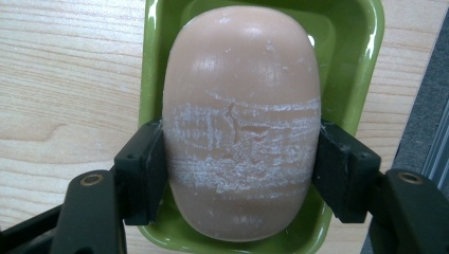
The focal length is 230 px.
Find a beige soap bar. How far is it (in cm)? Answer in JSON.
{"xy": [241, 109], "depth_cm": 7.0}
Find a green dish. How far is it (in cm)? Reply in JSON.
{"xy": [342, 23], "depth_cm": 10.6}
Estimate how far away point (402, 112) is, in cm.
12.8
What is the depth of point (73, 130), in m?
0.137
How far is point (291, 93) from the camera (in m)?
0.071
